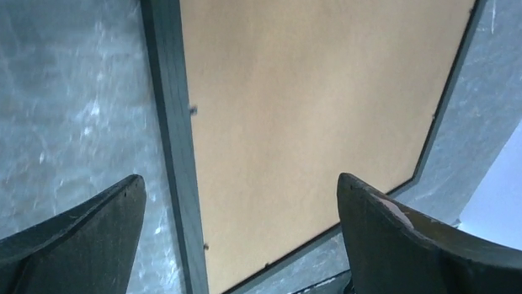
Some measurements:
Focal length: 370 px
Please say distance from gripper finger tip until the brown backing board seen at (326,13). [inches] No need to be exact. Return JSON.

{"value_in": 6}

